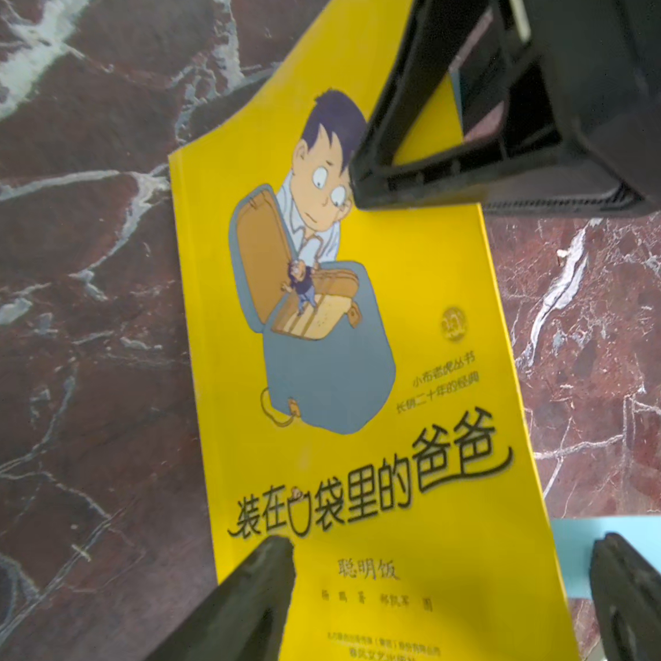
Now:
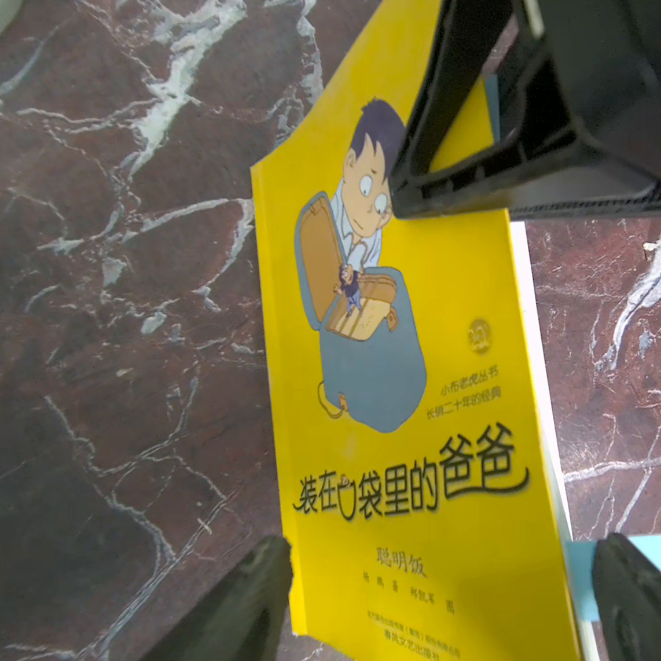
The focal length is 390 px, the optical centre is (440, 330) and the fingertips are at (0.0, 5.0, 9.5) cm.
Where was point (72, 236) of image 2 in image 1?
out of view
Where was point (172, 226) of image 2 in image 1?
[42, 196]
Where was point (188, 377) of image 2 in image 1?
[61, 376]
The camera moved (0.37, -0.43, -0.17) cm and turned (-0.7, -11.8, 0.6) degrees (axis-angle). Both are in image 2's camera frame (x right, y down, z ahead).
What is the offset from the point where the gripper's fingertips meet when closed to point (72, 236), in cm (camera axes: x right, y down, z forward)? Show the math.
Match in image 1: out of view, so can't triangulate
Depth: about 19.4 cm
Right of the camera: about -18.4 cm
Down from the camera: about -4.4 cm
Offset = (right, down, depth) - fingertips = (-18.4, -4.4, 19.4) - (0.0, 5.0, 9.5) = (-18.4, -9.4, 9.9) cm
Would closing now pinch that exact spot? no
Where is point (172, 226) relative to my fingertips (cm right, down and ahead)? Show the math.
Match in image 1: (42, 196)
Lens distortion: small, but non-square pixels can throw off triangulation
Depth: about 20.2 cm
Right of the camera: about -13.9 cm
Down from the camera: about -5.1 cm
Offset = (right, down, depth) - fingertips = (-13.9, -5.1, 20.2) - (0.0, 5.0, 9.5) = (-13.9, -10.1, 10.7) cm
Would closing now pinch that exact spot? no
